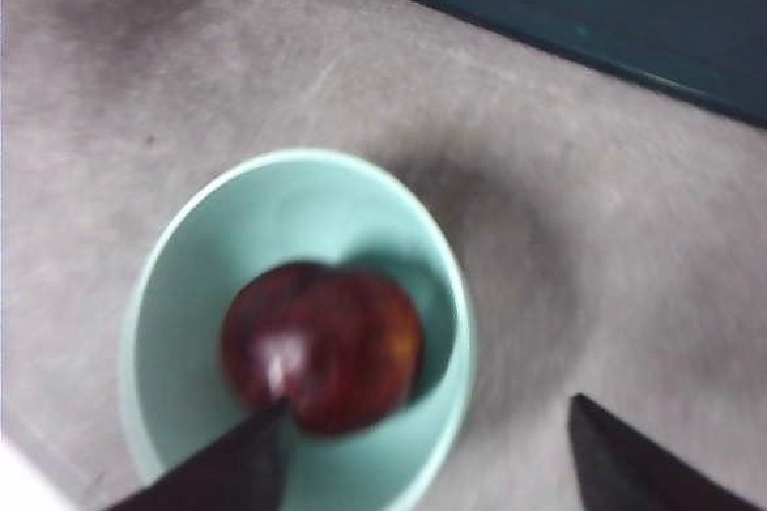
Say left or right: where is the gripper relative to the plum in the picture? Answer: Right
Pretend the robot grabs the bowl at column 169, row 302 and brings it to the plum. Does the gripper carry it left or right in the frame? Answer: Right
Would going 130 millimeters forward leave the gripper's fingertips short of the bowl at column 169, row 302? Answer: No
